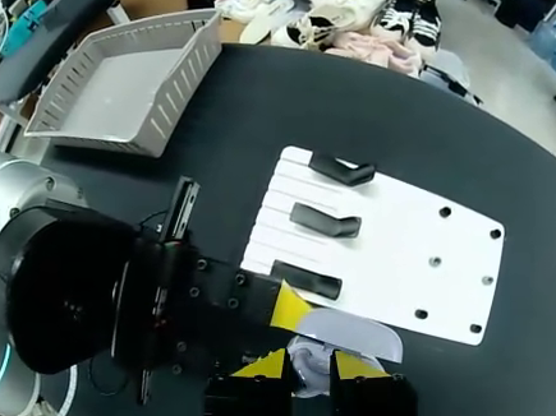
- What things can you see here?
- A plastic basket, a white board with holes and black angled pieces, a pale translucent item, black and yellow gripper parts, a dark table and some shoes.
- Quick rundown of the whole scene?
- A dark tabletop seen from above, with a white board carrying black angled pieces near the middle and a light grey plastic basket at the upper left. Black gripper hardware with yellow parts comes in from the lower left and bottom, around a pale translucent item. Shoes and other clutter sit beyond the table edge.
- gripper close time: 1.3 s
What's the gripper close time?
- The gripper close time is 1.3 s.
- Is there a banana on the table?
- No, no banana there.
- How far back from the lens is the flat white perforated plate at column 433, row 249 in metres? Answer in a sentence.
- It's roughly 0.261 metres from the lens.
